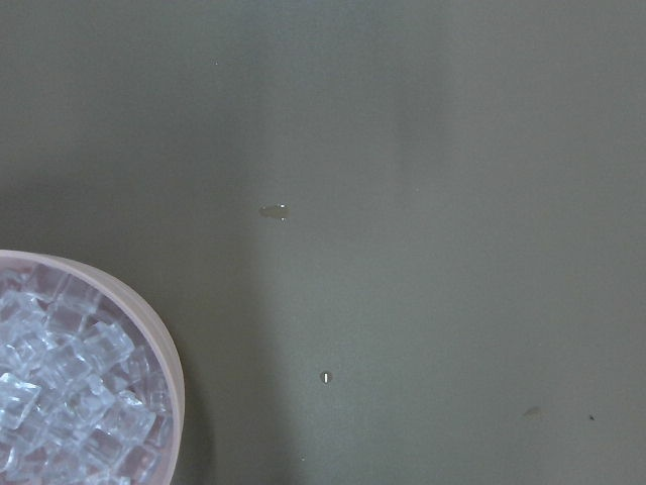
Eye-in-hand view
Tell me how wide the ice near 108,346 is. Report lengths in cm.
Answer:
2.8
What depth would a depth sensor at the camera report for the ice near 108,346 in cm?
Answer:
30.9
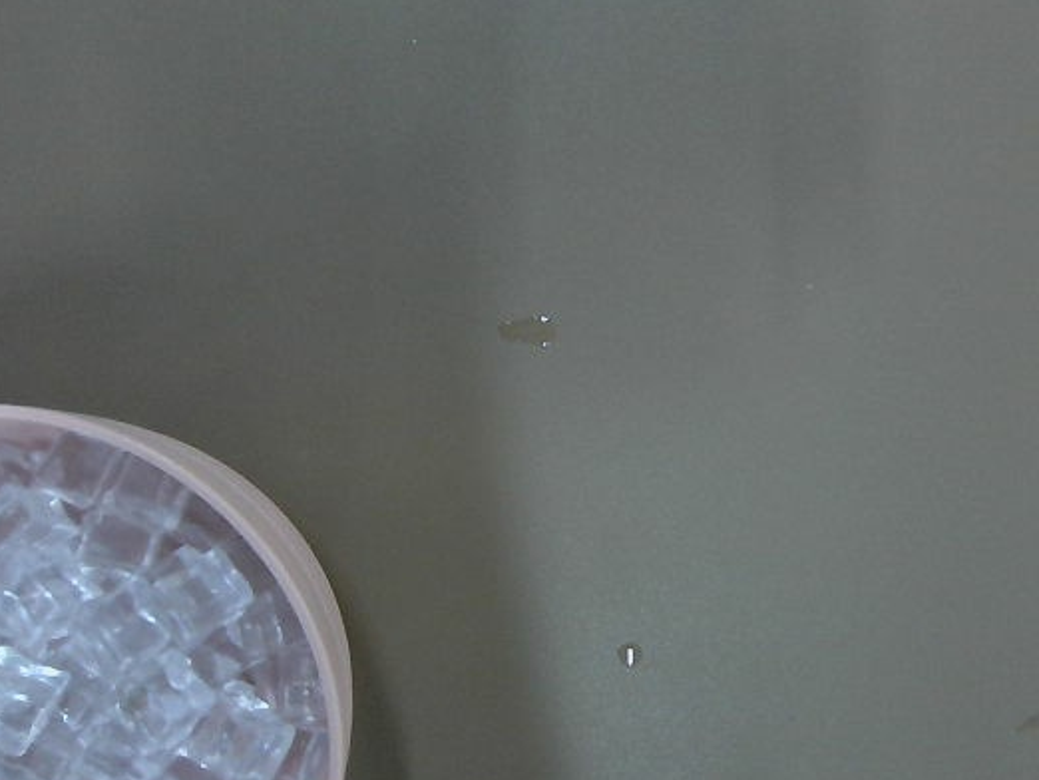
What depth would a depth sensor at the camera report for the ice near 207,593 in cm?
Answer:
31.0
